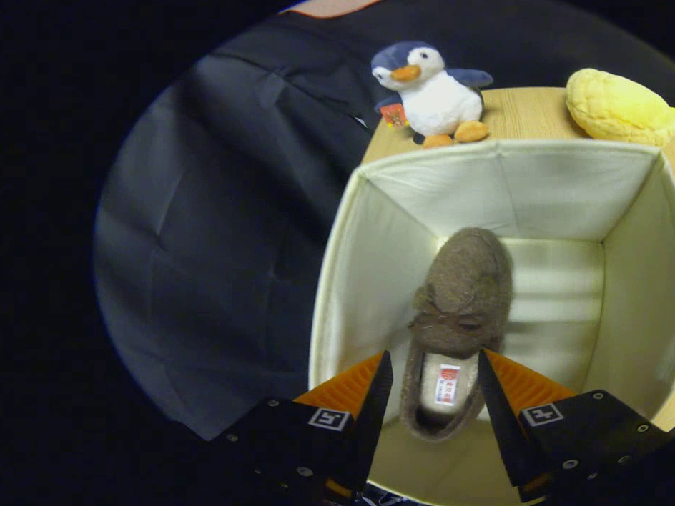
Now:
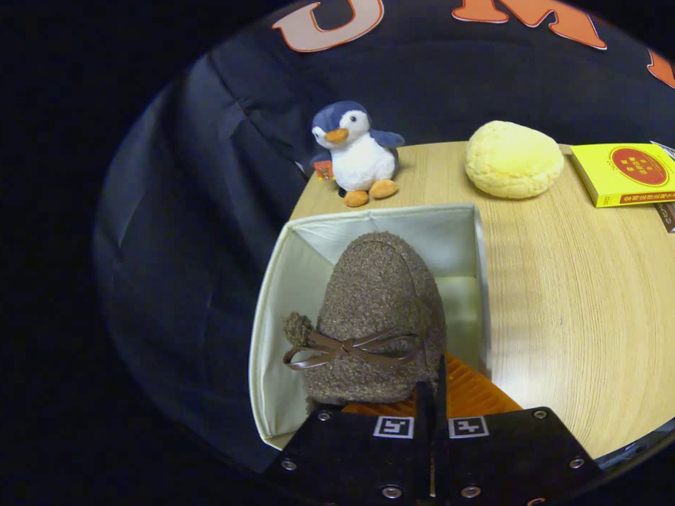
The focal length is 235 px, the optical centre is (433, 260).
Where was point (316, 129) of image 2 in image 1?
[378, 69]
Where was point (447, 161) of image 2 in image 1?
[541, 106]
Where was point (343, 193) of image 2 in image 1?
[421, 139]
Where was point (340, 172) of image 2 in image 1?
[415, 115]
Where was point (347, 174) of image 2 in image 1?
[425, 115]
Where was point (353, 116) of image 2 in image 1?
[423, 52]
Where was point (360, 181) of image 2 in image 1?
[443, 123]
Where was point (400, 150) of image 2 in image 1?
[483, 93]
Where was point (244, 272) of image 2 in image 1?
[310, 236]
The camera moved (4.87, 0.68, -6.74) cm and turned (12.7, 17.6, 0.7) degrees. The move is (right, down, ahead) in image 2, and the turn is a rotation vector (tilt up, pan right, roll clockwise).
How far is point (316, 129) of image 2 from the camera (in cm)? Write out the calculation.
Same point in image 1: (378, 69)
Lens distortion: too large to triangulate
Depth: about 28.7 cm
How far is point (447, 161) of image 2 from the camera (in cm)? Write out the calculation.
Same point in image 1: (541, 106)
Lens distortion: too large to triangulate
Depth: about 46.1 cm
